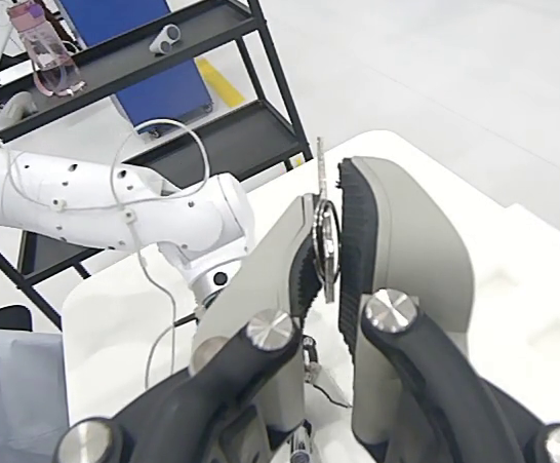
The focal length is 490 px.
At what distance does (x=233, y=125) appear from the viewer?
1.487m

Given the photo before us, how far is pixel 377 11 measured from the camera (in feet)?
9.325

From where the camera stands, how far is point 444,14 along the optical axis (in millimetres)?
2542

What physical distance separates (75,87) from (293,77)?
1.530 m

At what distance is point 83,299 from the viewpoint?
2.556ft

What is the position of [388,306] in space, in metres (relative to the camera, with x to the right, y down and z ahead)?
(0.019, 0.013, 0.087)

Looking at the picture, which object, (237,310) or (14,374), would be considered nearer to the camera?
(237,310)

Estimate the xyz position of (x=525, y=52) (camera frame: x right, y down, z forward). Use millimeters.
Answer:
(1079, -792, 1989)

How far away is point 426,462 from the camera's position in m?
0.076

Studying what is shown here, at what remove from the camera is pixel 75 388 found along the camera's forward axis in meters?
0.657

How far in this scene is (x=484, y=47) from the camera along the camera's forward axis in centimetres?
214.4

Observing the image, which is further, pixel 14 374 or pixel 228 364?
pixel 14 374

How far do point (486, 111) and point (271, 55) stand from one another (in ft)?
3.524

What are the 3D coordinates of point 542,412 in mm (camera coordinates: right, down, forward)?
(230, 162, 413)

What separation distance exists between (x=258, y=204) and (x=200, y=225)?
295 mm

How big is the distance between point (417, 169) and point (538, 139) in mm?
1118

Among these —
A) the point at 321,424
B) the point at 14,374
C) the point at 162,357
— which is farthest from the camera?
the point at 14,374

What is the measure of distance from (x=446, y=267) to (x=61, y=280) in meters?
1.953

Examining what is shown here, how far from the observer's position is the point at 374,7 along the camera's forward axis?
2910 mm

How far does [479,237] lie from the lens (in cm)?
57.2

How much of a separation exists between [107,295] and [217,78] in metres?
2.234

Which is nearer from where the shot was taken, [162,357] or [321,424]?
[321,424]

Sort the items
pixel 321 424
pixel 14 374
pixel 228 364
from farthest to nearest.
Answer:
pixel 14 374
pixel 321 424
pixel 228 364
